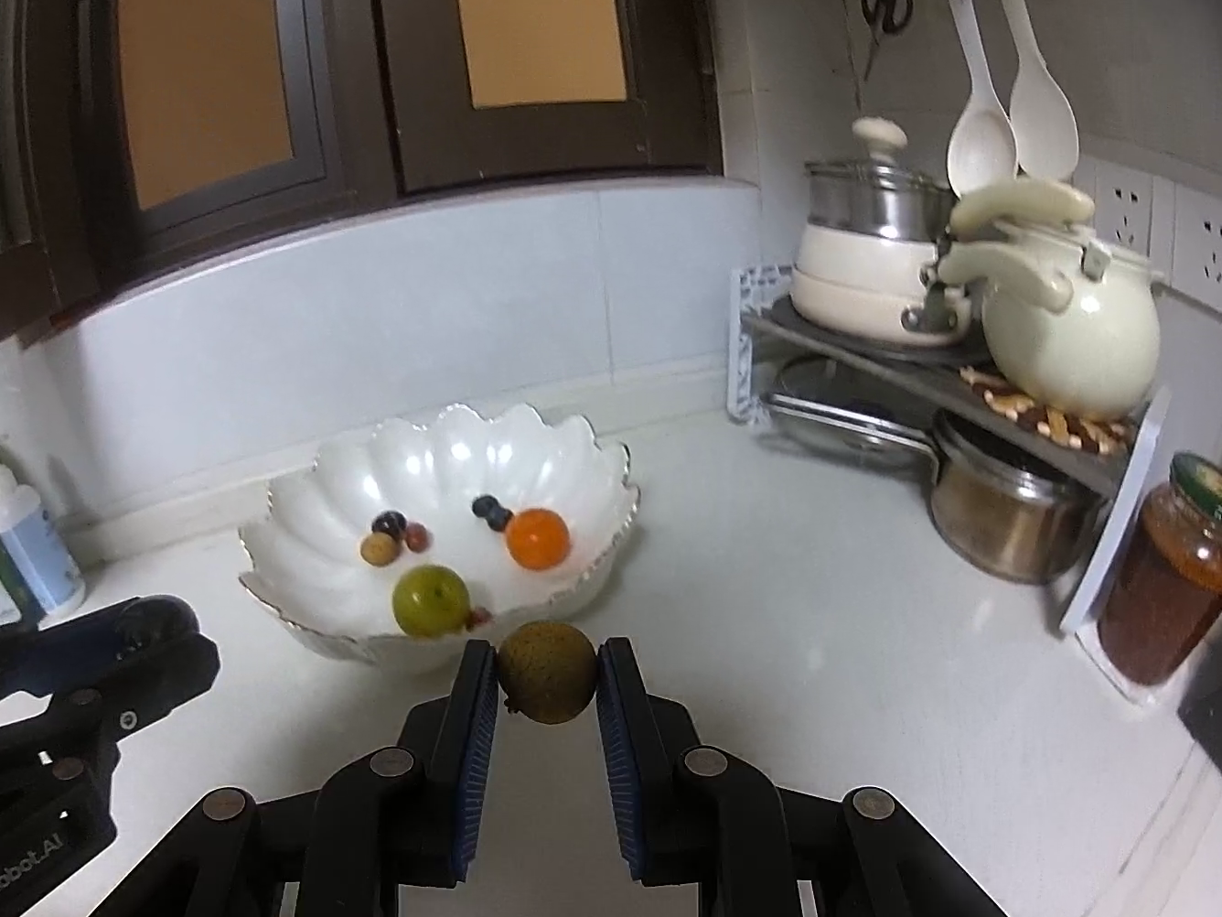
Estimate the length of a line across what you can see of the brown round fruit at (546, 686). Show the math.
Real span: about 2.2 cm
Edges: (546, 620), (546, 725)
Span in the image = 725 - 620 = 105 px
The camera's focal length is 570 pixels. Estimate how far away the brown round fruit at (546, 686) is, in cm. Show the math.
Distance from the camera = focal length * real span / span in the image = 570 * 2.2 / 105 = 11.9 cm
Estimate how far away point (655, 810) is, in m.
0.07
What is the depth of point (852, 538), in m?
0.40
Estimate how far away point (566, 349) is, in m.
0.54
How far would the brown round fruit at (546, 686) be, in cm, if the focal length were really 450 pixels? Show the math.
Distance from the camera = focal length * real span / span in the image = 450 * 2.2 / 105 = 9.4 cm
